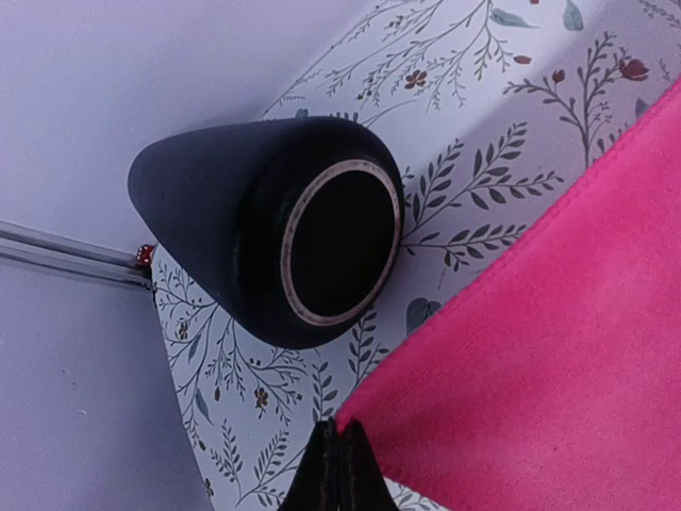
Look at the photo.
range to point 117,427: 268 millimeters
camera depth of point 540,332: 113 millimeters
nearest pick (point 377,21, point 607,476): Point 607,476
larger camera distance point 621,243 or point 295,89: Point 295,89
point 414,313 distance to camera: 173 millimeters
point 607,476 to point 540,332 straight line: 72 millimeters
